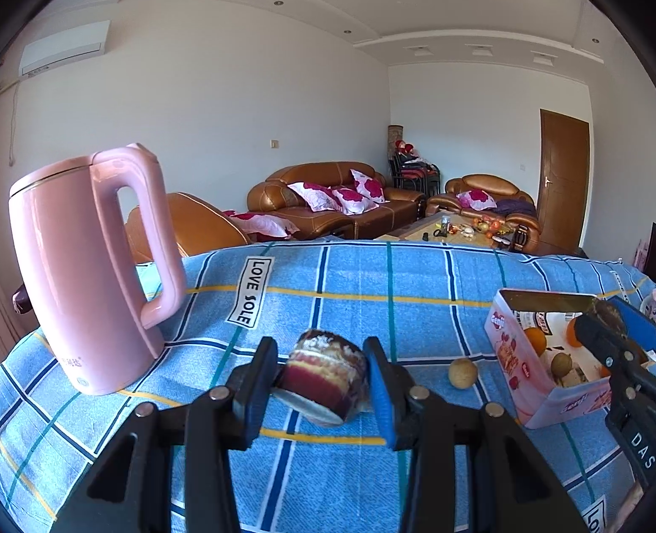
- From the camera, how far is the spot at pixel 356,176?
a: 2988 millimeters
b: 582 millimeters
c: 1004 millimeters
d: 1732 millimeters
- a
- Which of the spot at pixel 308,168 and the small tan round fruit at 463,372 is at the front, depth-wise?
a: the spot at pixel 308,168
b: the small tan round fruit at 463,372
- b
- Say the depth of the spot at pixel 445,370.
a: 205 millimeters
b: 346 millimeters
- a
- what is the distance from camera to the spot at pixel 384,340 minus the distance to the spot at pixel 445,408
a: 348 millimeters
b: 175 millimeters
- b
